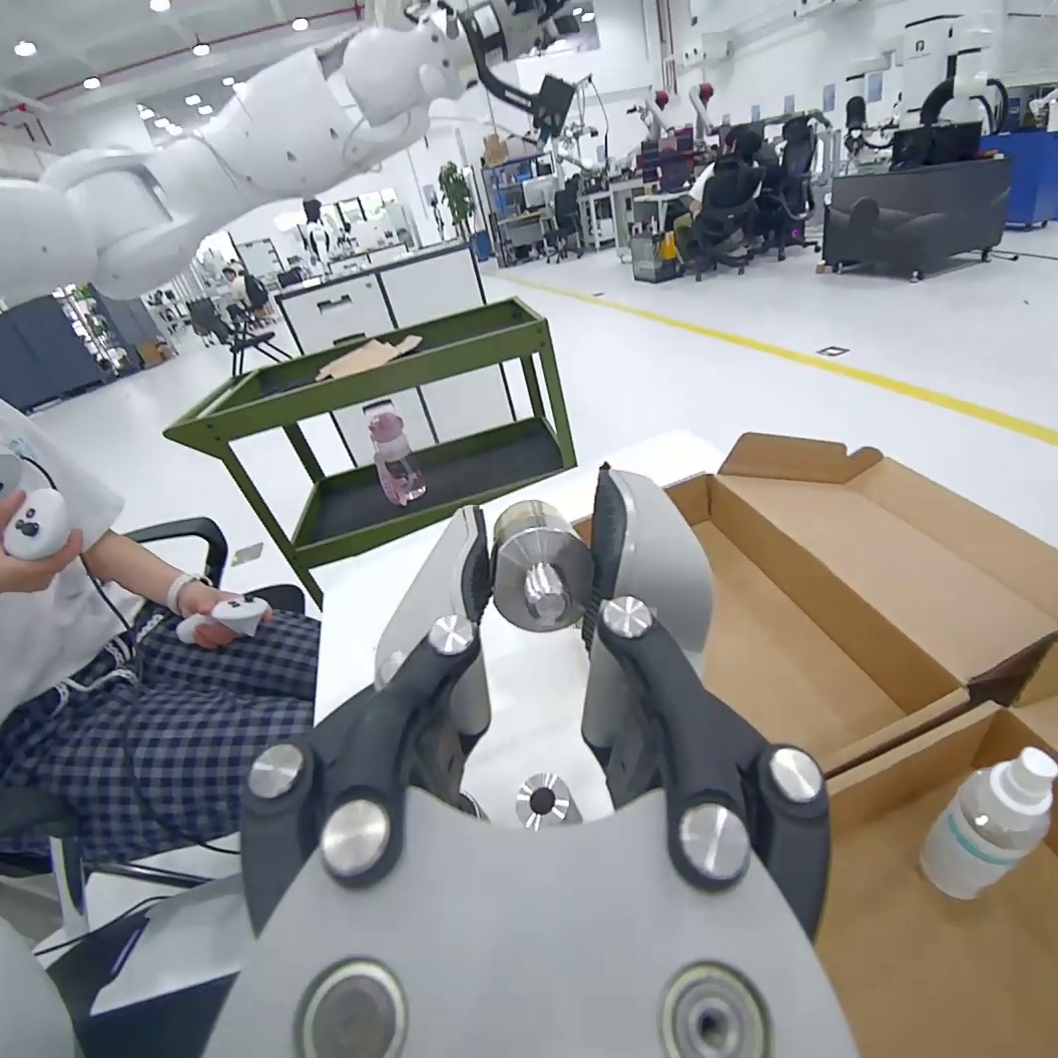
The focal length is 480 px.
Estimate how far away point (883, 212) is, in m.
2.741
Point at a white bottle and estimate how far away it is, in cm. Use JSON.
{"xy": [994, 821], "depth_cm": 20.2}
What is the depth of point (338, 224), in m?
5.313
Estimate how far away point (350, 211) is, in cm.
535.5
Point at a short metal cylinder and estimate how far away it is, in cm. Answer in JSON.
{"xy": [539, 556], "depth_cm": 11.6}
